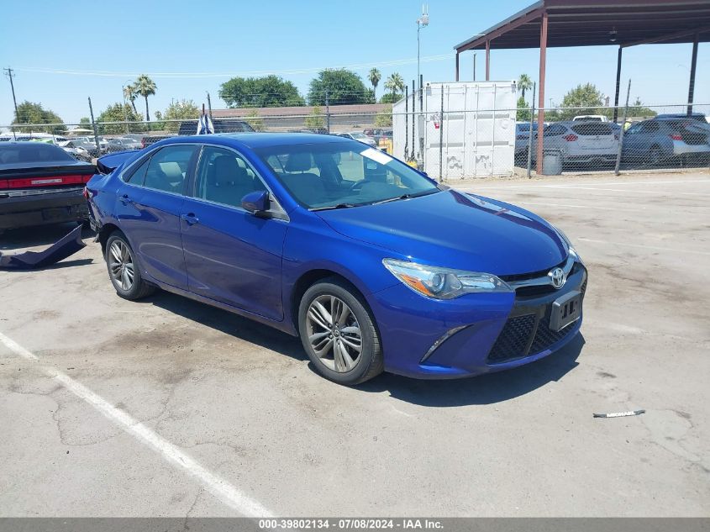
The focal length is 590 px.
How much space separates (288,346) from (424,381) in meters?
1.22

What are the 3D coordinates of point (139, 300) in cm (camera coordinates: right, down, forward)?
(-219, 35, 598)

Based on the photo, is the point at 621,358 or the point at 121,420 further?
the point at 621,358

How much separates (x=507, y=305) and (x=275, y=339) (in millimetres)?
2161

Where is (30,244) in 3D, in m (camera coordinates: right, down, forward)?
(-4.99, -0.34, 9.02)

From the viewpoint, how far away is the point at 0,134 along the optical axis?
35.8m

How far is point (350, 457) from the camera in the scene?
3.15m

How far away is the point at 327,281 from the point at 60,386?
6.75 ft

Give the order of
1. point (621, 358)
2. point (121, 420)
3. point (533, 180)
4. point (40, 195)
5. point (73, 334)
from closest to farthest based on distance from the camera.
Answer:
1. point (121, 420)
2. point (621, 358)
3. point (73, 334)
4. point (40, 195)
5. point (533, 180)

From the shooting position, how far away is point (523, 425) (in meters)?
3.40

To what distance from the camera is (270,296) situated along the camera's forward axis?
422 cm

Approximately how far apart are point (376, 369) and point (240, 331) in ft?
5.79

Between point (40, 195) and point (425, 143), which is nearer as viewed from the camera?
point (40, 195)

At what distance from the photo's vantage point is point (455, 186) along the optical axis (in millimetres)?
16453

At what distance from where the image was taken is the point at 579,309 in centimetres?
401

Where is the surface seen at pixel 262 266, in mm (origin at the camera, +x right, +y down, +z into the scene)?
(-661, 0, 4199)

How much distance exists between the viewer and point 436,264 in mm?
3463

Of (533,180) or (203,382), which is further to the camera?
(533,180)

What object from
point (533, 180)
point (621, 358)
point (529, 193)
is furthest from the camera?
point (533, 180)

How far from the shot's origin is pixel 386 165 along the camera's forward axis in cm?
517

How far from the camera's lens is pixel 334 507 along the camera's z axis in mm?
2742

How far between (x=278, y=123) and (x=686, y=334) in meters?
66.9

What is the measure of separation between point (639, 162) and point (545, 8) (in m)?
5.61
